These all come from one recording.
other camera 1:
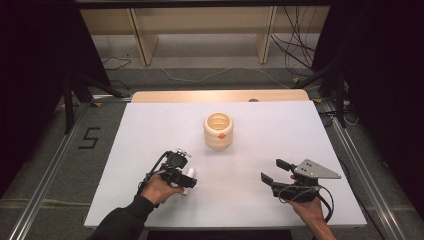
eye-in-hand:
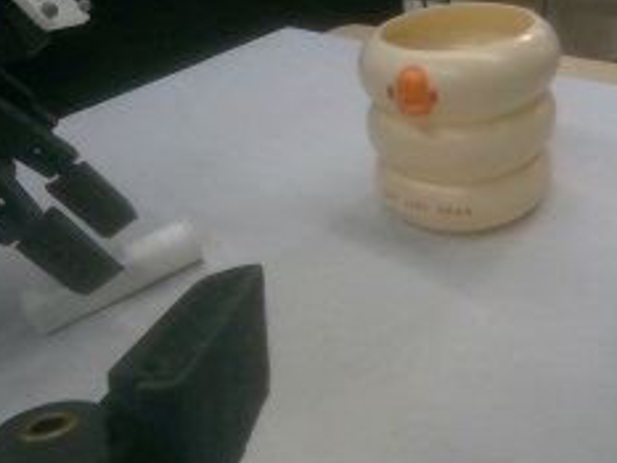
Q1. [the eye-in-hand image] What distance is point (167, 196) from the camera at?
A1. It's roughly 405 mm from the lens.

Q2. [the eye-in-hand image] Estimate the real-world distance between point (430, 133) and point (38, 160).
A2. 201 mm or so.

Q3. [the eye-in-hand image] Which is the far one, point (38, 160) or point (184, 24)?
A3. Point (184, 24), by depth.

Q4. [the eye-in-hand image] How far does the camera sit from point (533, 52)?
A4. It's about 263 mm away.

